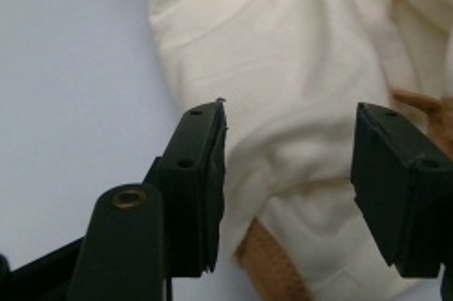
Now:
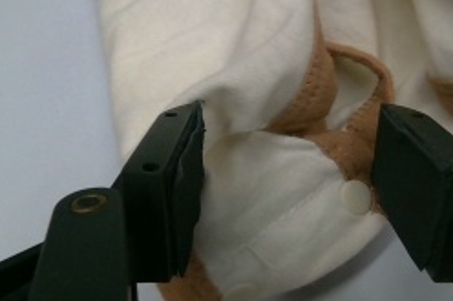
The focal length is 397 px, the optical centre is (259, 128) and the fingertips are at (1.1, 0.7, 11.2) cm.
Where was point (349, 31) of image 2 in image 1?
[392, 72]
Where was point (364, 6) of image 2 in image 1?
[402, 53]
